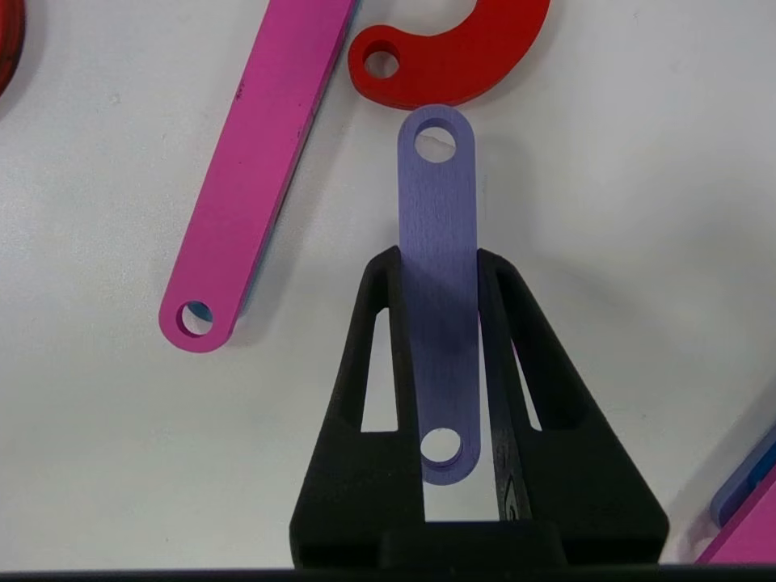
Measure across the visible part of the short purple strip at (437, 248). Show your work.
Actual size ≈ 8.8 cm
Endpoints: (435, 105), (441, 485)
Size in pixels = √((441 − 435)² + (485 − 105)²) = 380 px
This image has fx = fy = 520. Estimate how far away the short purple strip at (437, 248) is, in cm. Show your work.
Distance = focal length × actual size ÷ size in pixels = 520 × 8.8 ÷ 380 = 12.0 cm
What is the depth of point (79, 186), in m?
0.144
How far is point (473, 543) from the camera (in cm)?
5.8
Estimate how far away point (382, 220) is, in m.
0.148
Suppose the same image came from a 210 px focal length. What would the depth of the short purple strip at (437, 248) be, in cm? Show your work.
Distance = focal length × actual size ÷ size in pixels = 210 × 8.8 ÷ 380 = 4.9 cm
